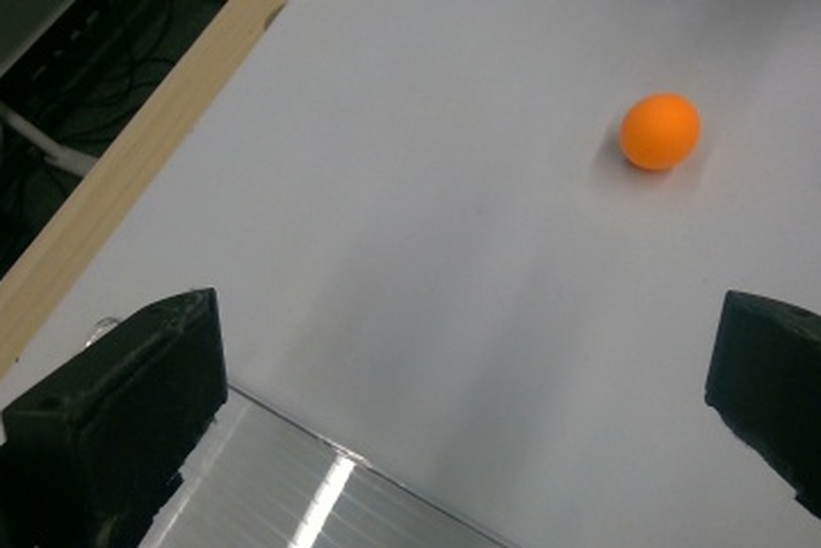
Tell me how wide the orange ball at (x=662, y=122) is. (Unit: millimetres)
39
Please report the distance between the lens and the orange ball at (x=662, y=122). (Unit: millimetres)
257
